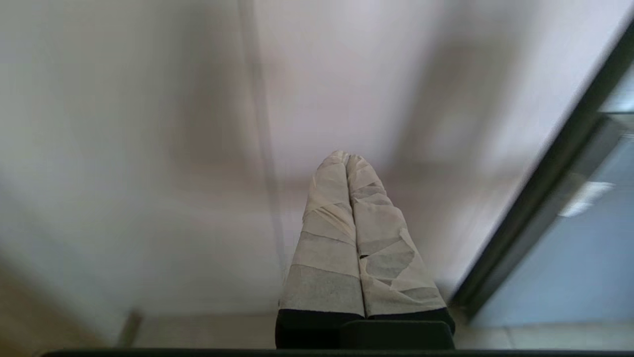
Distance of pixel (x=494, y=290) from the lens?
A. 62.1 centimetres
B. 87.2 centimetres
B. 87.2 centimetres
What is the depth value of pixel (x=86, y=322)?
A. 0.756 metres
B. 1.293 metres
A. 0.756 metres
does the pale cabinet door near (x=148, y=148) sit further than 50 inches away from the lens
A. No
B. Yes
A. No
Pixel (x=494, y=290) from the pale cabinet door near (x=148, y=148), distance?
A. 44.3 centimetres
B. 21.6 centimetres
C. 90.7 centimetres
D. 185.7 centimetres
C. 90.7 centimetres
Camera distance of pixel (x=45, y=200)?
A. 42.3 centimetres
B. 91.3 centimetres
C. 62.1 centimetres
C. 62.1 centimetres
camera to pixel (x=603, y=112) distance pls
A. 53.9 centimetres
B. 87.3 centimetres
A. 53.9 centimetres
